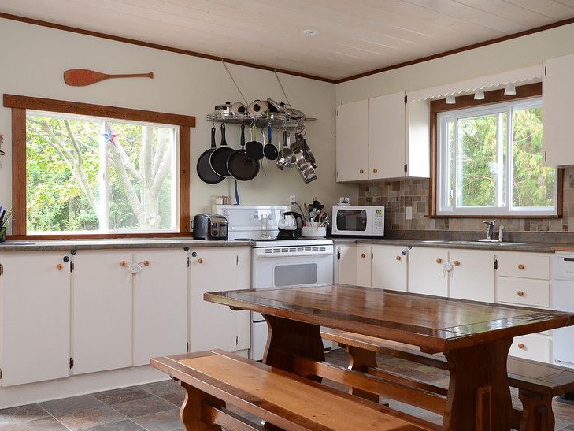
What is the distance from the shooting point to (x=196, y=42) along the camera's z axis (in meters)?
4.57

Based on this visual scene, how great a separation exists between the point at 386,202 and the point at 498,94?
1415 mm

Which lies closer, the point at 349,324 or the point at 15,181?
the point at 349,324

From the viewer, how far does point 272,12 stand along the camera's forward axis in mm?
3889

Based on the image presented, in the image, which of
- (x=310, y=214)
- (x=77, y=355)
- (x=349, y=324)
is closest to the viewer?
(x=349, y=324)

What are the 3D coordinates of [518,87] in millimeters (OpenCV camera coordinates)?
(1760, -976, 4492)

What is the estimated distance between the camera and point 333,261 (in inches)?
192

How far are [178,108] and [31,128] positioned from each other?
3.61ft

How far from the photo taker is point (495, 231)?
4.66 m

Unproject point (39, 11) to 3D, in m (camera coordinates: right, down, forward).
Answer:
(-1.60, -1.32, 3.92)

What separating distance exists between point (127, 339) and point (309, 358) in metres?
1.46

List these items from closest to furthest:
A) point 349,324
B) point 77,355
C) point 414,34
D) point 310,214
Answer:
point 349,324, point 77,355, point 414,34, point 310,214

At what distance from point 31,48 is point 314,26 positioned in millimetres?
1926

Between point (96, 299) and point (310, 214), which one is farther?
point (310, 214)

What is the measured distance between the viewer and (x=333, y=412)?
2019mm

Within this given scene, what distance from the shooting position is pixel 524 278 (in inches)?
149

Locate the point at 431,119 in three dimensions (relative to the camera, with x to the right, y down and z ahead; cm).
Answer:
(124, -83, 512)

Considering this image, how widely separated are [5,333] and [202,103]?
7.64 ft

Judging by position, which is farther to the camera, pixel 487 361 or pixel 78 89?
pixel 78 89

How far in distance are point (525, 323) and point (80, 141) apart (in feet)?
11.3

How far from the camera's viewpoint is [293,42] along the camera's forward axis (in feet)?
15.0

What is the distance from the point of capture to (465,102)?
4891mm

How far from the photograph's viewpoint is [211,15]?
3964 millimetres
